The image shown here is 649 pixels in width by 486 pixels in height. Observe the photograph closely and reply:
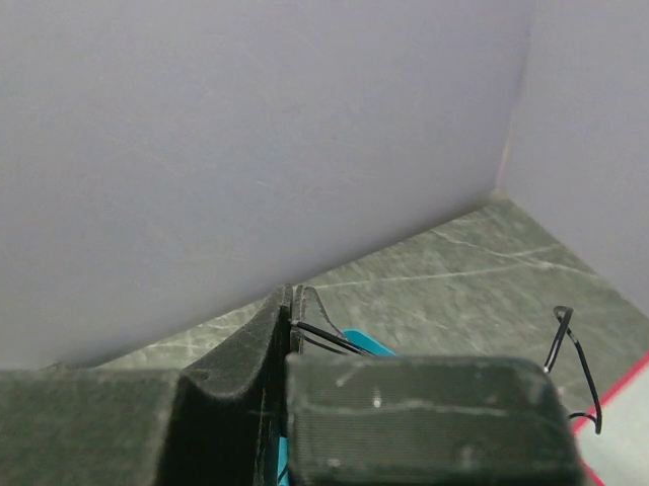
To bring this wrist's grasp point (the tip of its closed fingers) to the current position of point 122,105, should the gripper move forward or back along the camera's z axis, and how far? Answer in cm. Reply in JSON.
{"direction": "forward", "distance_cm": 26.1}

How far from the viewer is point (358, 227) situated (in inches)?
25.41

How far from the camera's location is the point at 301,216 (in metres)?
0.590

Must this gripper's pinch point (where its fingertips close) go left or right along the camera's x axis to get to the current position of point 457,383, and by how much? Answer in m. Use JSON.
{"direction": "right", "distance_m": 0.019}

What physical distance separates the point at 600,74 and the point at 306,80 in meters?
0.318

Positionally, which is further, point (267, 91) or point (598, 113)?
point (598, 113)

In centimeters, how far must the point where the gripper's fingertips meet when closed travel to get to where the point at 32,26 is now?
35.6

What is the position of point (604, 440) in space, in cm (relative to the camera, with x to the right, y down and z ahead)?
(25.1, 17.7, 39.7)

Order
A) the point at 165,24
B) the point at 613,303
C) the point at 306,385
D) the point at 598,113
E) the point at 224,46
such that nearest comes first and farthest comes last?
the point at 306,385 < the point at 165,24 < the point at 224,46 < the point at 598,113 < the point at 613,303

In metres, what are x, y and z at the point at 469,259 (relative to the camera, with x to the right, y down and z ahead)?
(0.202, 0.023, 0.622)

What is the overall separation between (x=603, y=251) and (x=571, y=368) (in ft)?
0.529

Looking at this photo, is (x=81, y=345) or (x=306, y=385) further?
(x=81, y=345)

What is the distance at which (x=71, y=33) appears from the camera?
0.359 metres

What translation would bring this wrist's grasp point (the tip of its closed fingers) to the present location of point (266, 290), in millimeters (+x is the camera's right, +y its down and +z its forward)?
(-78, 52, 505)

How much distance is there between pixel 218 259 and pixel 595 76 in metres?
0.492

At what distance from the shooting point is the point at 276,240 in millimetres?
598

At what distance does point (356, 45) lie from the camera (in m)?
0.466

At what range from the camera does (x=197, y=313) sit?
62.1 cm

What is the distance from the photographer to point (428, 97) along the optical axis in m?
0.547

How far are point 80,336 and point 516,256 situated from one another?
0.598 metres

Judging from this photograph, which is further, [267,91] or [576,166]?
[576,166]

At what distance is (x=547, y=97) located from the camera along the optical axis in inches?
22.04

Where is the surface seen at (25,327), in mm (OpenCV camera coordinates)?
(-368, 104, 529)

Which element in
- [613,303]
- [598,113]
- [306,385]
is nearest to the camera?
[306,385]

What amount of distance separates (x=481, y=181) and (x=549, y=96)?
168 mm

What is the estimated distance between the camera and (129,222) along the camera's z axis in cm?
49.3

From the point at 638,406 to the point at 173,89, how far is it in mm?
507
